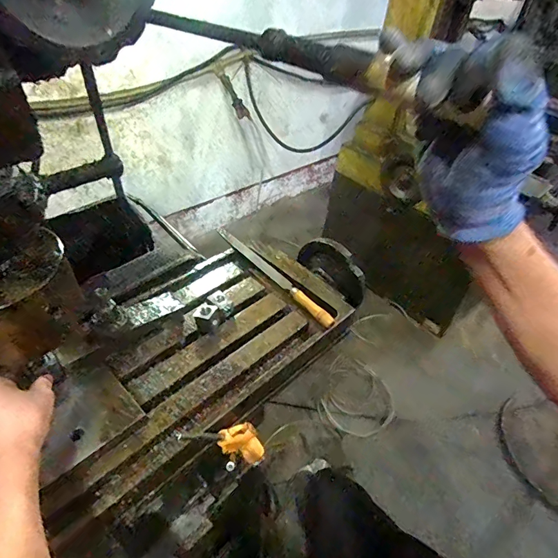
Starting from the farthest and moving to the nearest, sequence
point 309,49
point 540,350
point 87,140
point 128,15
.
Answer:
point 309,49 → point 87,140 → point 540,350 → point 128,15

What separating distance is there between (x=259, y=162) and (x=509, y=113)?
79.43 inches

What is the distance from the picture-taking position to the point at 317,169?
8.121 feet

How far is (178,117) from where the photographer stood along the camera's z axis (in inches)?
66.49

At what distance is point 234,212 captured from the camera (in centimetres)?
222.1

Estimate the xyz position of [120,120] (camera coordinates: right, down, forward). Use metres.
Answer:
(-0.611, -0.614, 1.530)

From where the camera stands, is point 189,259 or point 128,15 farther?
point 189,259

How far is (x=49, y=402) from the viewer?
393mm

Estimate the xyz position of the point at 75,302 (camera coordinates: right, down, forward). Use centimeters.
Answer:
(-25.4, 2.9, 49.4)

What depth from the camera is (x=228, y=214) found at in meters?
2.201

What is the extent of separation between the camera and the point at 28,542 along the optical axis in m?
0.278

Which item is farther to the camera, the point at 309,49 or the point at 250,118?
the point at 309,49

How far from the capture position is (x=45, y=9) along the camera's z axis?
212mm

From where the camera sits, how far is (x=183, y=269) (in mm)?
641

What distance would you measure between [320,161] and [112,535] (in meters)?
2.315

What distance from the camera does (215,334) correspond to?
548 mm

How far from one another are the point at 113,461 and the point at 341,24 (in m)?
2.165

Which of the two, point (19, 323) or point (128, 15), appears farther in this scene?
point (19, 323)

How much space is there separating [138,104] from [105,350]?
1342mm

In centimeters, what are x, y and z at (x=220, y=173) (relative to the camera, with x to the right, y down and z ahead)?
(-29.9, -53.5, 201.2)

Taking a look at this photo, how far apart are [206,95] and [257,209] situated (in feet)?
2.289

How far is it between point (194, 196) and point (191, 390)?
1612 mm

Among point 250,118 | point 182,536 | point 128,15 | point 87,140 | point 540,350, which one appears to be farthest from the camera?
point 250,118
